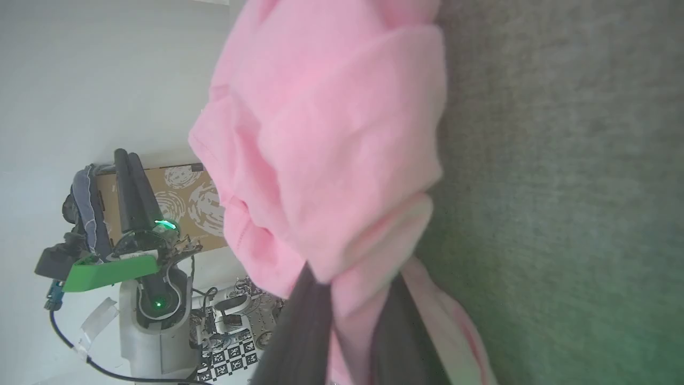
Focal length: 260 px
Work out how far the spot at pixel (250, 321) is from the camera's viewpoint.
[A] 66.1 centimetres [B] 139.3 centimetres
B
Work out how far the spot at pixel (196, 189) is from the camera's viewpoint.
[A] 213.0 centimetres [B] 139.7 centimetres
B
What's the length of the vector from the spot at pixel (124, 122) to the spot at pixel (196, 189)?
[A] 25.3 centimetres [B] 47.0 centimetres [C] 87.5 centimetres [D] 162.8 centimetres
B
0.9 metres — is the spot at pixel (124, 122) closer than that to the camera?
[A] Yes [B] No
B
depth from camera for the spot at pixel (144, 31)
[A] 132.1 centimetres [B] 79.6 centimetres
A
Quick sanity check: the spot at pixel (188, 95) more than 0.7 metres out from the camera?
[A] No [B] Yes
B
